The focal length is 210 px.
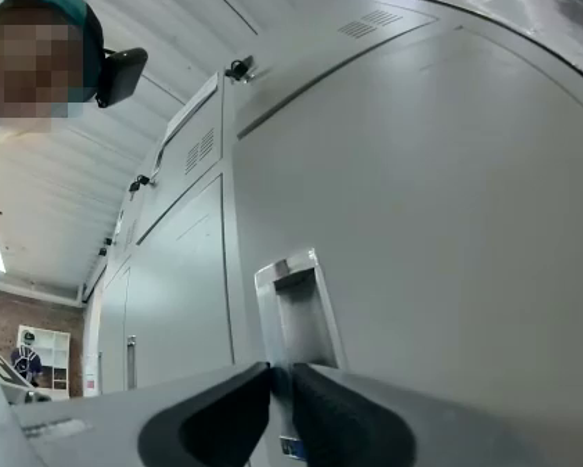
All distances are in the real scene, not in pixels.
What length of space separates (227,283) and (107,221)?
304.7 cm

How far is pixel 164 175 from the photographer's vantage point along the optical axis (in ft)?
1.247

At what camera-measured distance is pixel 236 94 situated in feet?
0.993

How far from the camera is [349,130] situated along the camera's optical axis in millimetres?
150

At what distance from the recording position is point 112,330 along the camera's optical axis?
1.062 ft

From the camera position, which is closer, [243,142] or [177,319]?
[177,319]

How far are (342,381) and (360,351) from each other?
0.089ft

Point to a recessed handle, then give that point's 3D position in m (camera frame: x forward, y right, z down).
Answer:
[297,306], at (0.119, 0.003, 0.044)

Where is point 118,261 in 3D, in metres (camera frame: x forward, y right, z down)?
(0.424, -0.428, 0.058)

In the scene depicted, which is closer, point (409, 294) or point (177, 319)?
point (409, 294)

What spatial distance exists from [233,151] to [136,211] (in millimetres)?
371

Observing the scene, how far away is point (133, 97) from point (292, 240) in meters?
1.896

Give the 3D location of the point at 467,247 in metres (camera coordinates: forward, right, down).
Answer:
(0.085, 0.085, 0.005)

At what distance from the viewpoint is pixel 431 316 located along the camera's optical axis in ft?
0.272

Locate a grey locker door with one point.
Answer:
(489,250)

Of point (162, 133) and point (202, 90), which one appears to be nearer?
point (202, 90)

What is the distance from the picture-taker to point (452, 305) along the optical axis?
8.0cm

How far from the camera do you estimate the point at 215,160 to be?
259 millimetres

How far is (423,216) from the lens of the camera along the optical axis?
0.102m
